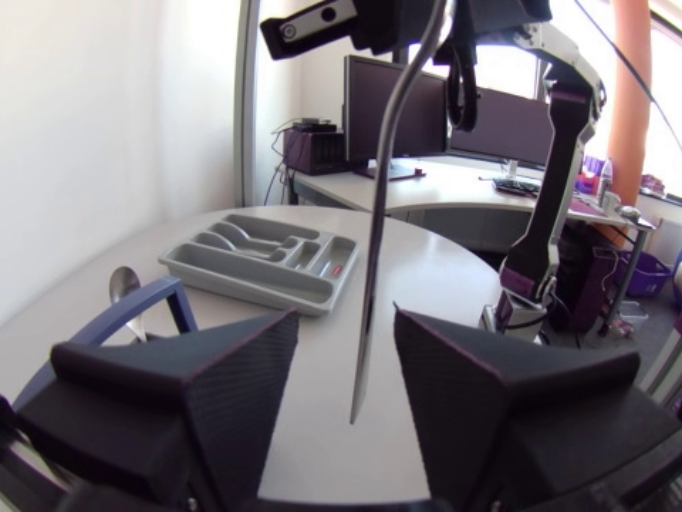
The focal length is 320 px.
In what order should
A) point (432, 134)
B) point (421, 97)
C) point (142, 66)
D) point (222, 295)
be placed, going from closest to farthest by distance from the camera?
point (222, 295), point (142, 66), point (421, 97), point (432, 134)

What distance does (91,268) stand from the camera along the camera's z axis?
23.76 inches

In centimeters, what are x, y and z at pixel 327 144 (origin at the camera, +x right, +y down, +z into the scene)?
(-6.3, -51.1, 141.8)

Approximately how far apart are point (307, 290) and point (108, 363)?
55.1 centimetres

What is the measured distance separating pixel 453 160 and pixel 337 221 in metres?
1.483

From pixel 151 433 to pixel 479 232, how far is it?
2676 millimetres

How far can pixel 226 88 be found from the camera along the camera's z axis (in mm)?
1154

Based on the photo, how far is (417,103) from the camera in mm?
1417

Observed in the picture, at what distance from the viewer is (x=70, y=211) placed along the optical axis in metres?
0.557

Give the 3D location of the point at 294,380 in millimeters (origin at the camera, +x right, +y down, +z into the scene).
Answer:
(-62, 169, 413)

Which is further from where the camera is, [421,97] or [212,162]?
[421,97]

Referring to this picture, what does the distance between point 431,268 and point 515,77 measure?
7.447 ft

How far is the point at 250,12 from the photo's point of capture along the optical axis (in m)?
0.755

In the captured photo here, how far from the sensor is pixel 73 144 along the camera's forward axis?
20.61 inches

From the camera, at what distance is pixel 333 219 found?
0.955 m

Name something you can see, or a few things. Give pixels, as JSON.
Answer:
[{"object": "fork", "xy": [375, 239]}]

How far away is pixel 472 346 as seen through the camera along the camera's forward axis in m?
0.068

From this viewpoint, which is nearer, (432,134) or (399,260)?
(399,260)
